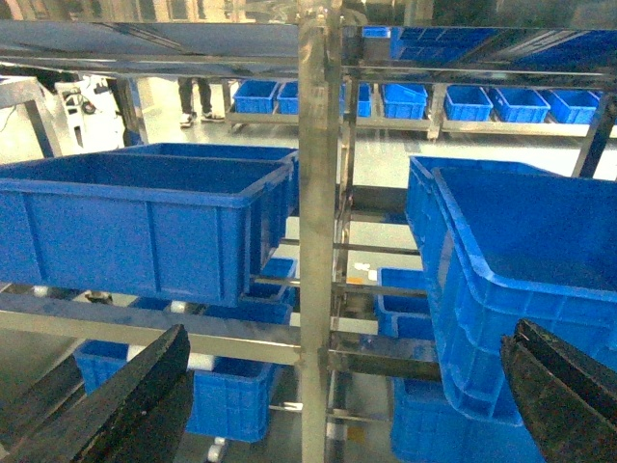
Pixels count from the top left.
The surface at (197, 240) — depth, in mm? 546 millimeters
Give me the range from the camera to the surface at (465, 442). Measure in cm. 77.6 centimeters
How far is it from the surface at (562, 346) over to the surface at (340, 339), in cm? 46.3 centimeters
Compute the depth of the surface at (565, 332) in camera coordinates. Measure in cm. 34.1 centimeters
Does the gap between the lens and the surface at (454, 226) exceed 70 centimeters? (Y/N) N
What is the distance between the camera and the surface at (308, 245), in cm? 43.5 centimeters
